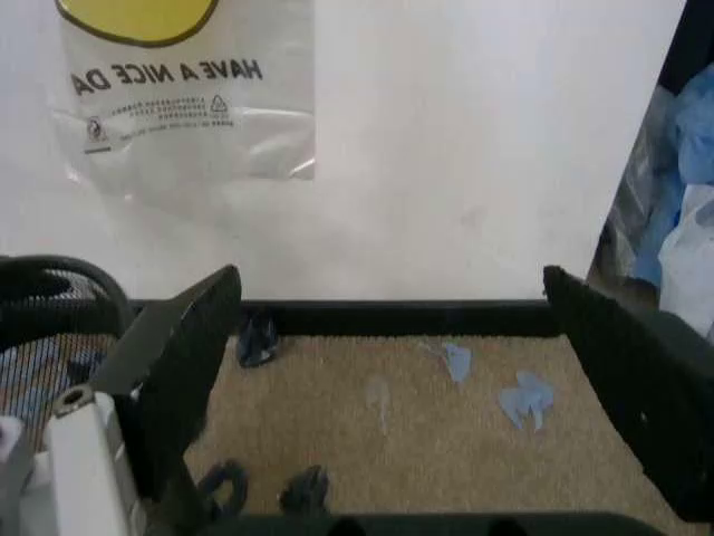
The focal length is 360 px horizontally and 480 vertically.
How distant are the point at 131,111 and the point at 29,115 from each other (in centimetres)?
14.5

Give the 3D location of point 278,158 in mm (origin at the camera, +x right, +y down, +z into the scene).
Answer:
(-89, -100, 430)

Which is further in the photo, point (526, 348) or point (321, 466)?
point (526, 348)

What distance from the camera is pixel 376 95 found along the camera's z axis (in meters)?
0.397

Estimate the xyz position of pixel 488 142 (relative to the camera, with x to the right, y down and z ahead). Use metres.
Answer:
(0.158, -0.112, 0.419)

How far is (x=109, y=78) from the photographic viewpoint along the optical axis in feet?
1.161

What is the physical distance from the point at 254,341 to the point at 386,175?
260 mm

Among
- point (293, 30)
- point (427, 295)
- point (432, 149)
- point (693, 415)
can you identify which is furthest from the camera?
point (427, 295)

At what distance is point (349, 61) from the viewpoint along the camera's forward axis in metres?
0.381

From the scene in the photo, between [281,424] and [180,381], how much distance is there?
41.7cm

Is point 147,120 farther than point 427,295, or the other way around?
point 427,295

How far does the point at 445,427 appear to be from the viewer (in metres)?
0.463

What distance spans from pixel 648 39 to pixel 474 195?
0.672ft

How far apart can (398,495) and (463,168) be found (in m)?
0.298

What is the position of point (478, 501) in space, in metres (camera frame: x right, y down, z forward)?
(0.142, 0.197, 0.407)

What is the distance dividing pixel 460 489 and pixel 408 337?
0.181 m

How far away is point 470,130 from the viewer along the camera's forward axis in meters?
0.413

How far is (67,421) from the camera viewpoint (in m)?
0.061

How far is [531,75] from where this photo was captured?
38.4cm

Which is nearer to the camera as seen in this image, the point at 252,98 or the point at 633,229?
the point at 252,98

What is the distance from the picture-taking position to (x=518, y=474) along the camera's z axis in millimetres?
424

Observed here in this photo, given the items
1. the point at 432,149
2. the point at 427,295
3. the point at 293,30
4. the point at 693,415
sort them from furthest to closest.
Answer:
the point at 427,295
the point at 432,149
the point at 293,30
the point at 693,415

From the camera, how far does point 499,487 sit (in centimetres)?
41.5
